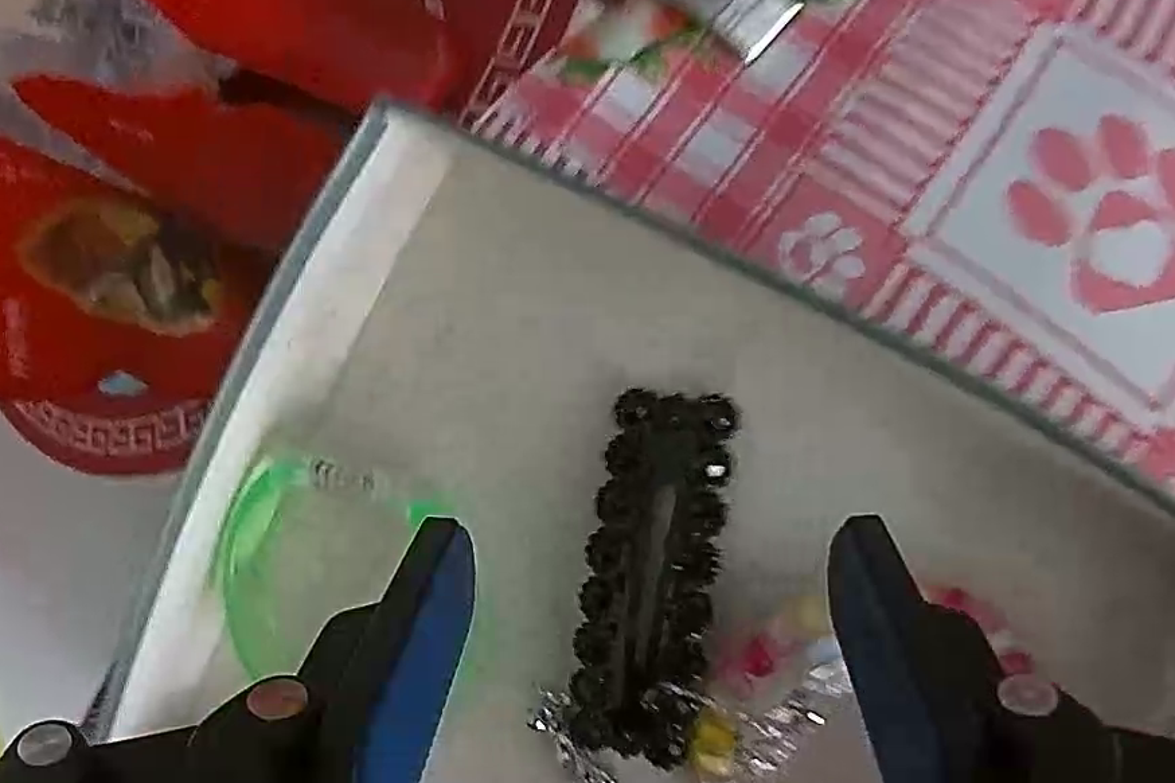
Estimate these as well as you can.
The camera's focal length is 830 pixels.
Since the white tray at (x=456, y=319) won't move, the black hair clip at (x=651, y=550) must go to the left in the image to meet it.
In image terms, the vertical direction the white tray at (x=456, y=319) must move to reach the black hair clip at (x=651, y=550) is down.
